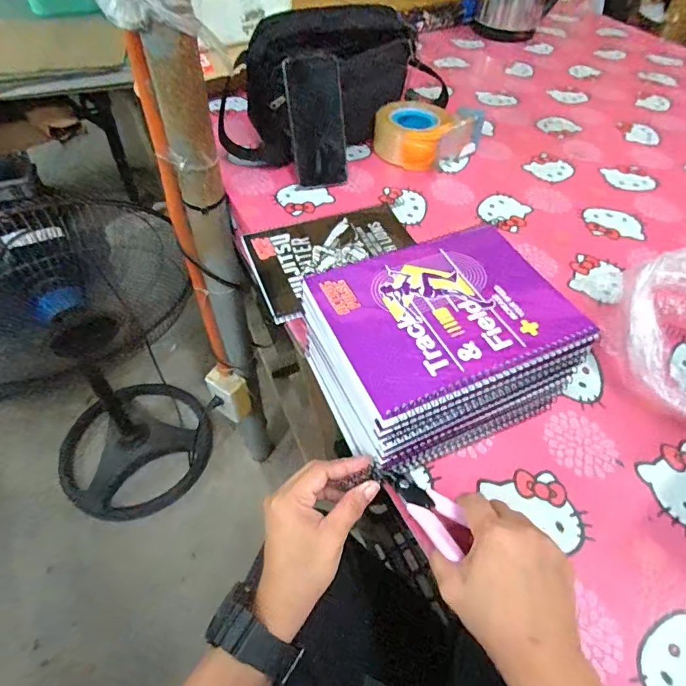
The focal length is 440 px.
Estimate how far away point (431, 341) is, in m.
0.365
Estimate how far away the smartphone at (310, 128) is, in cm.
63.7
